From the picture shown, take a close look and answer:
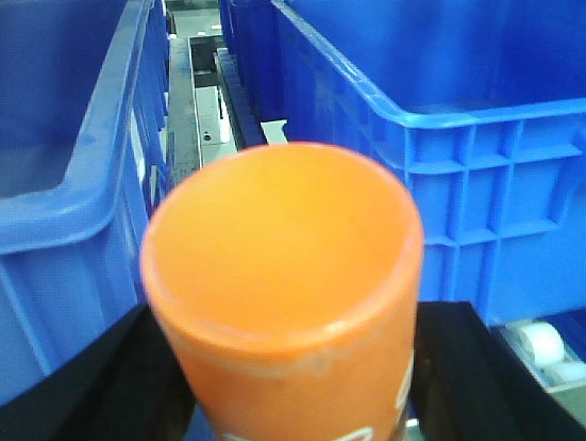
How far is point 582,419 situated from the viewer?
324 millimetres

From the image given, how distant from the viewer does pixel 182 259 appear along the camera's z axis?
0.272 feet

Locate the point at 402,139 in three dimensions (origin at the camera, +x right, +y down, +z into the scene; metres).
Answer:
(0.057, -0.042, 0.271)

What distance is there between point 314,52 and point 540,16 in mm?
333

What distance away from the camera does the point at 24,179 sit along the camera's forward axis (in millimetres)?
602

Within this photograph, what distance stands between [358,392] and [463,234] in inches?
9.78

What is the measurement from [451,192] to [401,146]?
43 millimetres

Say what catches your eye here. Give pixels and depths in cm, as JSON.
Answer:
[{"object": "orange cylinder", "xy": [281, 263], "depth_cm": 8.0}]

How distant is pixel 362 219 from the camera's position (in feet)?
0.276

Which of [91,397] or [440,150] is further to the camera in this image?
[440,150]

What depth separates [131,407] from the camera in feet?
0.280

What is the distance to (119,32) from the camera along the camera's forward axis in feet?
1.367

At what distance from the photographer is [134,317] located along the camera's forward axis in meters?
0.102

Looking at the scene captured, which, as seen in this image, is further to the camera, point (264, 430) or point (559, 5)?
point (559, 5)

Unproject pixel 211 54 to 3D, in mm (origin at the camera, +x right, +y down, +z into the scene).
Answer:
(-160, -323, 1015)

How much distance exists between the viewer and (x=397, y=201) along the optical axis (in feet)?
0.283

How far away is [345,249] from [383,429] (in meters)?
0.035

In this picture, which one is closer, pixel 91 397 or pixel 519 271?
pixel 91 397
